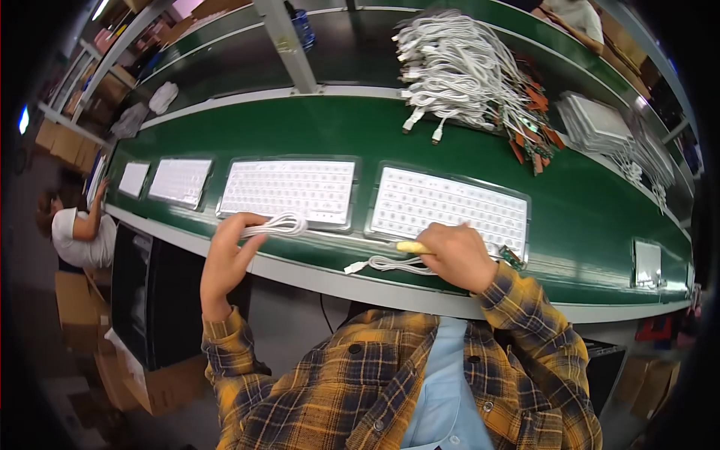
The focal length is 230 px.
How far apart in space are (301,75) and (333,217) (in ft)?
1.139

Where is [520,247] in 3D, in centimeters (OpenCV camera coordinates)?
(31.4, 3.1, 37.0)

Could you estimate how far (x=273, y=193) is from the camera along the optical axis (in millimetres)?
456

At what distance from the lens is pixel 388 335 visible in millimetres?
278

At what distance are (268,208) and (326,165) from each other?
148 millimetres

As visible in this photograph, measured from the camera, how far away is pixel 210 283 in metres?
0.255

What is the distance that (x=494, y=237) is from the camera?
0.379 m

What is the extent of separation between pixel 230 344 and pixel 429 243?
1.050 ft

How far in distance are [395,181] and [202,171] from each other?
1.642 feet

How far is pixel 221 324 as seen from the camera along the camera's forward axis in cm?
26.6

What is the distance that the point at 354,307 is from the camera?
0.567 meters

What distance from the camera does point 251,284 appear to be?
1.202 metres

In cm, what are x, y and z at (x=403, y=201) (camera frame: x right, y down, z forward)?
(8.2, -5.5, 41.7)

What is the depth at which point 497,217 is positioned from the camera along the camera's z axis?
387 mm

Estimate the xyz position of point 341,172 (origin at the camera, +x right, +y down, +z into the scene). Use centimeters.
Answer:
(-3.4, -11.5, 44.4)

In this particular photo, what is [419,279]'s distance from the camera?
0.402m
